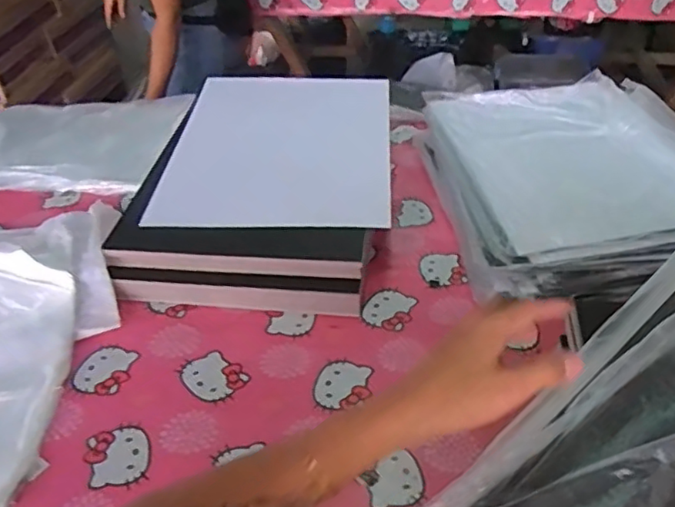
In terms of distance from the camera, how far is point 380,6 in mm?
2328

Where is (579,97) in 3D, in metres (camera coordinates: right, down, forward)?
(0.523, -0.334, 1.295)

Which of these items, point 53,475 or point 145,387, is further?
point 145,387

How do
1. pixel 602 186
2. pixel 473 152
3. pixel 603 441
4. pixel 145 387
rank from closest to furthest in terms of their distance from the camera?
pixel 603 441 → pixel 145 387 → pixel 602 186 → pixel 473 152

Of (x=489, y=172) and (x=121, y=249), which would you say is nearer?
(x=121, y=249)

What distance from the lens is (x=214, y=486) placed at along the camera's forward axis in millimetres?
386

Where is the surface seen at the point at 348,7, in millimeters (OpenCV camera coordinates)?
(45, -915, 2336)

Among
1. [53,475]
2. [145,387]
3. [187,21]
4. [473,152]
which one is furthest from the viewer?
[187,21]

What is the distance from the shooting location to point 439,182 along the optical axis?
1140mm

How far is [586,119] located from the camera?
1.221m

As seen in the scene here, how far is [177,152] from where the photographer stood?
3.738ft

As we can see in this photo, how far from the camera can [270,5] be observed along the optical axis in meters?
2.316

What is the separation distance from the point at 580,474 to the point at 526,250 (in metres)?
0.507

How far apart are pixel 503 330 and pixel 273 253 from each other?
54.5 centimetres

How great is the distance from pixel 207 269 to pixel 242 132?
399 mm

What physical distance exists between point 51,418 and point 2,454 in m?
0.083

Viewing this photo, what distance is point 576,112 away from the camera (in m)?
1.241

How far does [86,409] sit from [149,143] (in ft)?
2.302

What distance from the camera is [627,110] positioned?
4.038ft

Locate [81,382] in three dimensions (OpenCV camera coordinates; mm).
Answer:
(-340, 173, 816)

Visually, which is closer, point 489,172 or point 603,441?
point 603,441

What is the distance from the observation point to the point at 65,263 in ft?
2.998

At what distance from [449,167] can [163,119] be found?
2.096 ft
